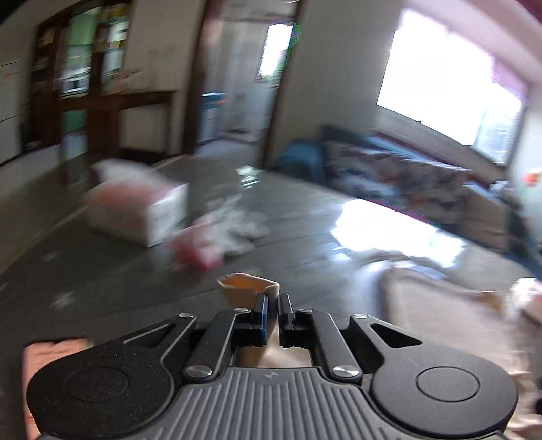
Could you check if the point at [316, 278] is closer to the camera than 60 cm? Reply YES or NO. YES
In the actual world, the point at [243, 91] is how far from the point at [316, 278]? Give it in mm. ~4124 mm
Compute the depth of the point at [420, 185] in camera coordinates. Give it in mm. ~1667 mm
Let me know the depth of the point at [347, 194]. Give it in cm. ~152.4 cm
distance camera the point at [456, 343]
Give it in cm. ~25.7 cm
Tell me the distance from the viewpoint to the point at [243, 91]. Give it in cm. ~360.5 cm
